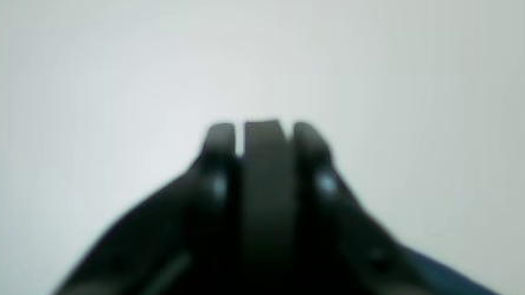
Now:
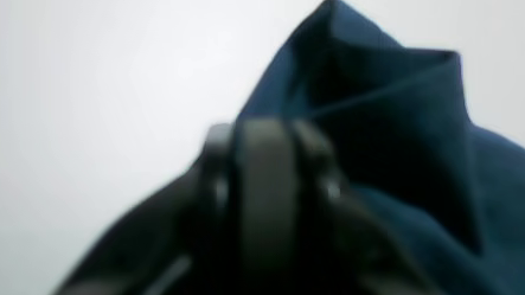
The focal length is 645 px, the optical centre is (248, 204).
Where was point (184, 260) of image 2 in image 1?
on the gripper
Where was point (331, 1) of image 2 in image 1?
hidden
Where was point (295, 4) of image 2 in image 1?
hidden
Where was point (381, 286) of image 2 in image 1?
on the gripper
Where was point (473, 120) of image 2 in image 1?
out of view
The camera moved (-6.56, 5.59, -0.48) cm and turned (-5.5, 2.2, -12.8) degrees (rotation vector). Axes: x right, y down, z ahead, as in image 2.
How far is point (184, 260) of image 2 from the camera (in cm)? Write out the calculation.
Match in image 1: it moves with the camera, so can't triangulate
Estimated depth ~ 9.1 cm
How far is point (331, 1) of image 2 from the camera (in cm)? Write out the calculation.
Match in image 1: hidden, so can't triangulate
Estimated depth ~ 21.2 cm
